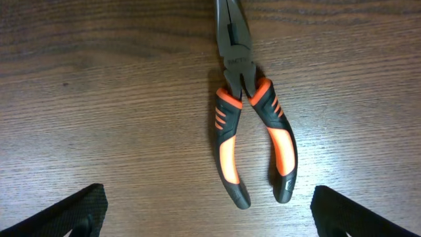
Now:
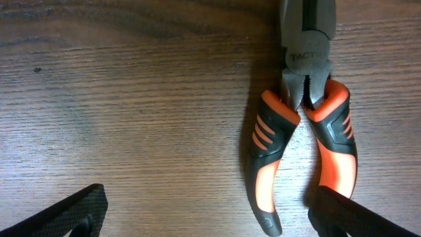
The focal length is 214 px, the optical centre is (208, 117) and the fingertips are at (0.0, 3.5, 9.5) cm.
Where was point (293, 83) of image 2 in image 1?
[233, 80]
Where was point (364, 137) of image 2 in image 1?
[302, 120]
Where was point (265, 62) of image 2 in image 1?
[217, 68]
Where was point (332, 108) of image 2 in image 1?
[261, 94]
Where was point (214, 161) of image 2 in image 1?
[191, 148]
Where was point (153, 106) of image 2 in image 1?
[144, 105]
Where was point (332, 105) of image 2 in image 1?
[261, 92]
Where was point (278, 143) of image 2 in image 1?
[231, 123]
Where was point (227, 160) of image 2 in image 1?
[201, 146]
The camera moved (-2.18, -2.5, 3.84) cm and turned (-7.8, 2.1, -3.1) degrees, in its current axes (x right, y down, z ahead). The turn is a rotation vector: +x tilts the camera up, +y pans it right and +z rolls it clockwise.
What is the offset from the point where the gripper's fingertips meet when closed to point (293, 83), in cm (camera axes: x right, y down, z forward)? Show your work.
In image 1: (233, 80)
Lens distortion: small
With the camera's turn undone = (233, 80) rotated by (7.8, -2.1, 3.1) degrees = (229, 51)
Shift in x = 229 - 293 = -64 px
Pixels from centre = 229 - 208 = 21 px
Depth = (focal length * move right - pixels from centre * move ahead) / shift = (214 * (-2.18) - 21 * 3.84) / (-64) = (-466.52 - 80.64) / (-64) = -547.16 / (-64) = 8.5 cm
Right of the camera = (x - centre x) * depth / focal length = (293 - 208) * 8.5 / 214 = 3.4 cm
Down from the camera = (y - centre y) * depth / focal length = (83 - 117) * 8.5 / 214 = -1.4 cm
From the fingertips = (right, down, depth) - fingertips = (3.4, -1.4, 8.5) - (0.0, 3.5, 9.5) = (3.4, -4.9, -1.0) cm
If I closed now, would that point be between the fingertips? no
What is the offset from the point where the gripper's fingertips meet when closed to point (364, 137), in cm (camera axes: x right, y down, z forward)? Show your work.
In image 1: (302, 120)
Lens distortion: small
With the camera's turn undone = (302, 120) rotated by (7.8, -2.1, 3.1) degrees = (294, 96)
Shift in x = 294 - 364 = -70 px
Pixels from centre = 294 - 208 = 86 px
Depth = (focal length * move right - pixels from centre * move ahead) / shift = (214 * (-2.18) - 86 * 3.84) / (-70) = (-466.52 - 330.24) / (-70) = -796.76 / (-70) = 11.4 cm
Right of the camera = (x - centre x) * depth / focal length = (364 - 208) * 11.4 / 214 = 8.3 cm
Down from the camera = (y - centre y) * depth / focal length = (137 - 117) * 11.4 / 214 = 1.1 cm
From the fingertips = (right, down, depth) - fingertips = (8.3, 1.1, 11.4) - (0.0, 3.5, 9.5) = (8.3, -2.4, 1.9) cm
If I closed now, would that point be between the fingertips? no
